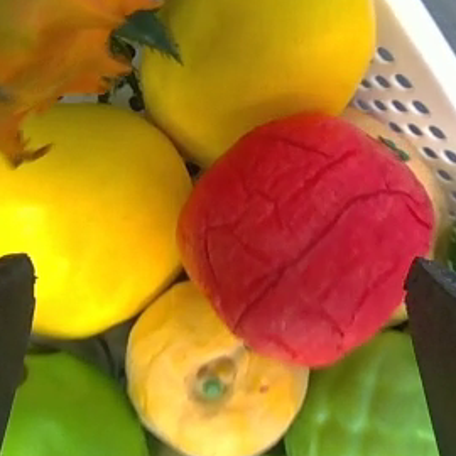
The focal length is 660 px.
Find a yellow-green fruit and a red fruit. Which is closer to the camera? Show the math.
Yellow-green fruit: pixel (272, 19), depth ≈ 18.2 cm
Red fruit: pixel (303, 230), depth ≈ 16.0 cm
Compare the depths: 16.0 < 18.2
Closer to the camera: red fruit
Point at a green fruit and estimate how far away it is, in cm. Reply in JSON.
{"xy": [363, 455], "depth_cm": 20.6}
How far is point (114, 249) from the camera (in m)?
0.206
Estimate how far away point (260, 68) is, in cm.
18.8
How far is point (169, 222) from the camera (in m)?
0.214
